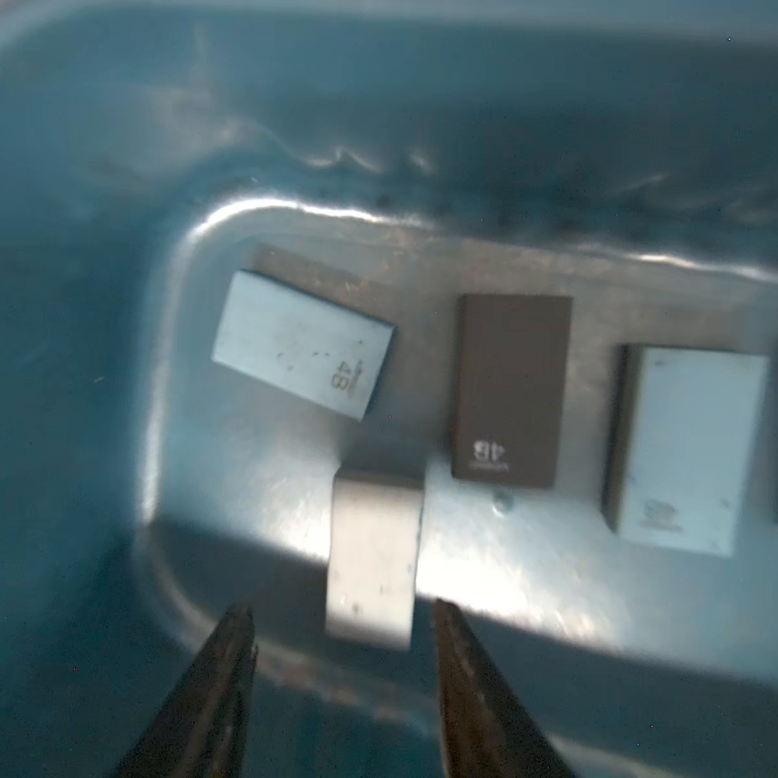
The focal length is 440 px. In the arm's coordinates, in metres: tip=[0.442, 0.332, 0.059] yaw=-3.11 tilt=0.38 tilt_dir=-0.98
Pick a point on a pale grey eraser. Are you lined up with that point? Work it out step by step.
Pale grey eraser: at (372, 559)
Going straight down, the gripper lands at: (366, 564)
Offset right in the picture: about 0.002 m
Offset up in the picture: about 0.002 m
Picture right, in the arm's axes = (cos(yaw), sin(yaw)) = (cos(-3.11), sin(-3.11)) = (-1.000, -0.032)
Picture up, in the arm's axes = (-sin(yaw), cos(yaw)) = (0.032, -1.000)
Move = offset right * picture right + offset up * picture up = 0.002 * (-1.000, -0.032) + 0.002 * (0.032, -1.000) = (-0.002, -0.002) m
New position = tip + move = (0.442, 0.332) + (-0.002, -0.002) = (0.440, 0.330) m
Distance to move = sqrt((-0.002)^2 + (-0.002)^2) = 0.003 m
Lined up (within 0.02 m)? 0.003 < 0.02, so yes
